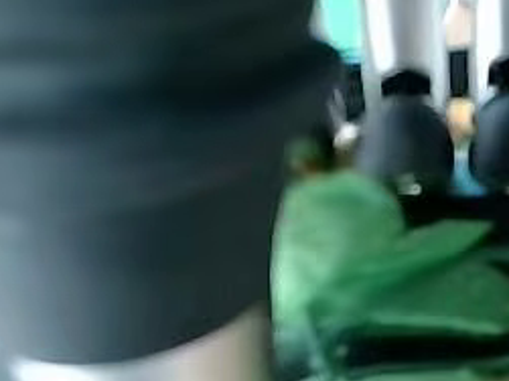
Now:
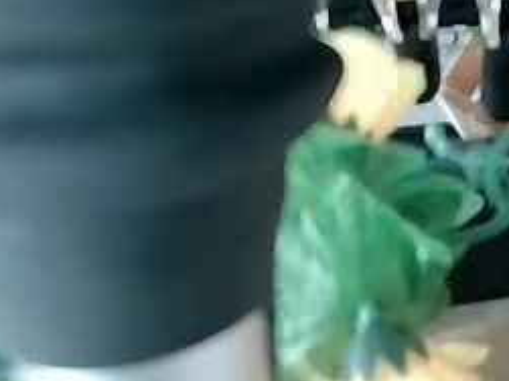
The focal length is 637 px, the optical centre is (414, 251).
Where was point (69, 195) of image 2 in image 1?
on the gripper
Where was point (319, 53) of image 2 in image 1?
on the gripper
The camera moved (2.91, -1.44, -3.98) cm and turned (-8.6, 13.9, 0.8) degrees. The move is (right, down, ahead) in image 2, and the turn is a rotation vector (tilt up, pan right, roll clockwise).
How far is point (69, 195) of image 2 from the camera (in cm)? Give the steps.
In image 1: it moves with the camera, so can't triangulate
Depth: about 5.0 cm
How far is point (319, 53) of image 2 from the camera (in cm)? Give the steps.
In image 1: it moves with the camera, so can't triangulate
Depth: about 5.7 cm
